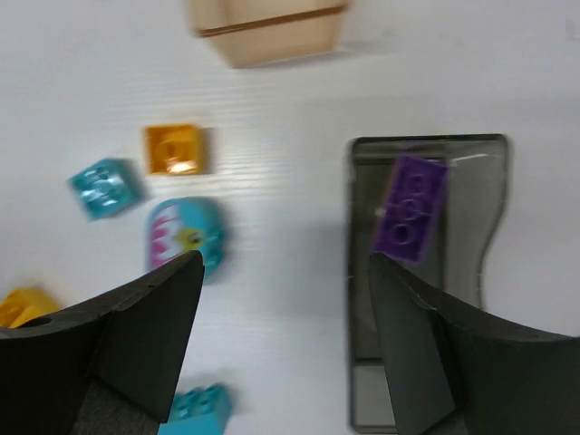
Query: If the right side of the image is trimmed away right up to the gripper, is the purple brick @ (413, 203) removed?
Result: Yes
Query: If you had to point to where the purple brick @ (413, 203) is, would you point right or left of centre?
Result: Right
